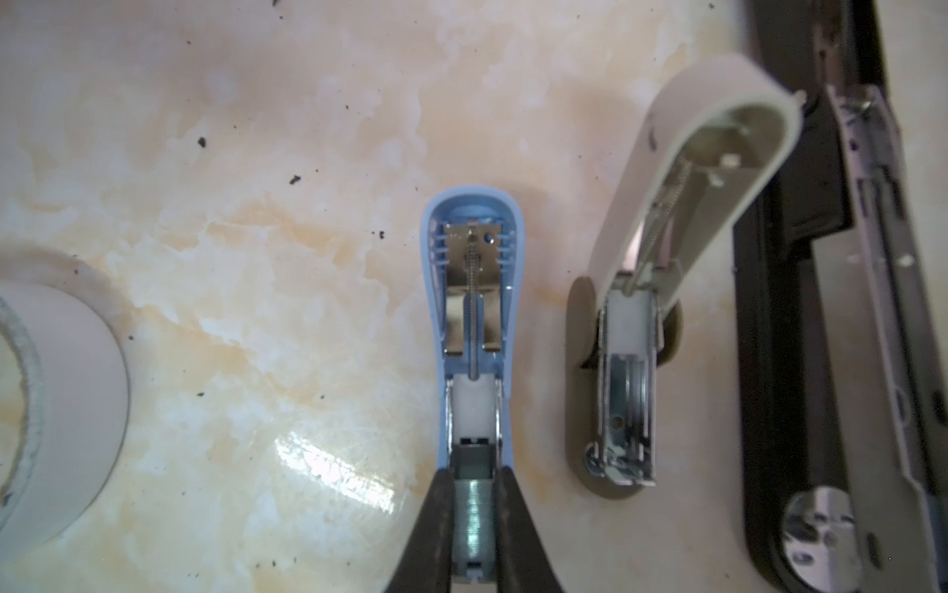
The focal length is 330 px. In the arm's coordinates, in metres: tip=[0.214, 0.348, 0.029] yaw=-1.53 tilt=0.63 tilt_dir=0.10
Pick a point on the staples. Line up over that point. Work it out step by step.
Staples: at (473, 513)
Where the gripper would land: (467, 486)
Gap right in the image ~ 0.002 m
Gap up in the image ~ -0.005 m
Image right, in the arm's axes = (cos(yaw), sin(yaw)) = (cos(-1.53), sin(-1.53)) = (0.041, -0.999)
Image up, in the arm's axes = (-sin(yaw), cos(yaw)) = (0.999, 0.041)
Move = gap right * image right + gap up * image up = 0.002 * (0.041, -0.999) + (-0.005) * (0.999, 0.041) = (-0.005, -0.002) m
Target = tip + move = (0.214, 0.348) + (-0.005, -0.002) = (0.209, 0.346) m
Length of the move = sqrt((-0.005)**2 + (-0.002)**2) = 0.005 m
Lined up before moving (within 0.02 m)? 0.005 < 0.02, so yes
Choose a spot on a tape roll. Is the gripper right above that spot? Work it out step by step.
Tape roll: at (77, 385)
Where the gripper would land: (467, 486)
Gap right in the image ~ -0.125 m
Gap up in the image ~ 0.026 m
Image right, in the arm's axes = (cos(yaw), sin(yaw)) = (cos(-1.53), sin(-1.53)) = (0.041, -0.999)
Image up, in the arm's axes = (-sin(yaw), cos(yaw)) = (0.999, 0.041)
Move = gap right * image right + gap up * image up = -0.125 * (0.041, -0.999) + 0.026 * (0.999, 0.041) = (0.021, 0.126) m
Target = tip + move = (0.214, 0.348) + (0.021, 0.126) = (0.235, 0.474) m
Length of the move = sqrt(0.021**2 + 0.126**2) = 0.128 m
Lined up (within 0.02 m)? 0.128 >= 0.02, so no
